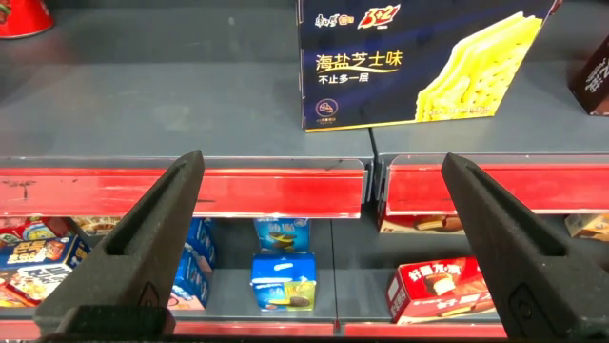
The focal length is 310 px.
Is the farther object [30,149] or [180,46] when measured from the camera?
[180,46]

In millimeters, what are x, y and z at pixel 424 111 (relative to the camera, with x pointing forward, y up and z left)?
(250, 46, -98)

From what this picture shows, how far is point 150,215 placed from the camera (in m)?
0.088

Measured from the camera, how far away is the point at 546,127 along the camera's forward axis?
25.0 centimetres

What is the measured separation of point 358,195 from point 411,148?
0.055 m

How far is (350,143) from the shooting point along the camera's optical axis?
0.245 metres

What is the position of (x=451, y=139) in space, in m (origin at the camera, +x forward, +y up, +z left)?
(0.244, 0.024, -0.117)

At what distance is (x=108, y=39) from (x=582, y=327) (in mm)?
454

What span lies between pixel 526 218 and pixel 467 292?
449mm

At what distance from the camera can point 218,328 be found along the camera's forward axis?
533 mm

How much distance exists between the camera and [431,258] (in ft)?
1.965

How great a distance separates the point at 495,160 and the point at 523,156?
0.020 m

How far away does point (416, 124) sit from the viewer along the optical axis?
0.257 m

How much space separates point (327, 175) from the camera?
0.231m

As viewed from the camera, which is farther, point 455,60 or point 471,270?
point 471,270

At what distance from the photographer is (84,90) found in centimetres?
29.9

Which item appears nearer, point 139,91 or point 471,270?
point 139,91
